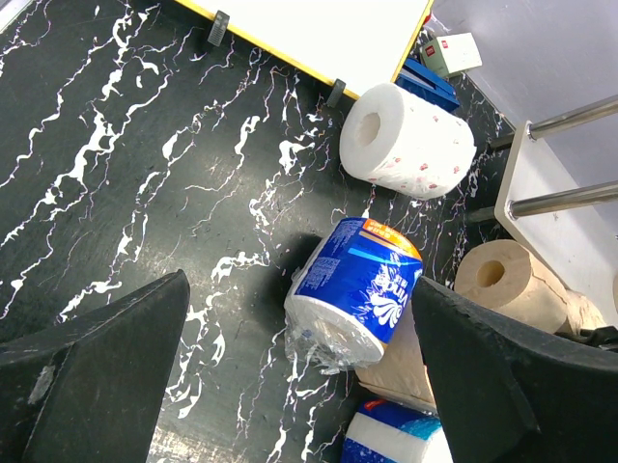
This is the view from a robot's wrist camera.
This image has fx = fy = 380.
In which horizontal direction in the image must the whiteboard @ (357, 42) be moved to line up with the gripper?
left
Which is the farther of the white roll @ (402, 144) and the tan roll @ (500, 277) from the gripper's fingertips?
the tan roll
Image-space vertical direction needed to move the whiteboard @ (357, 42) onto the white roll @ (402, 144): up or down?
down
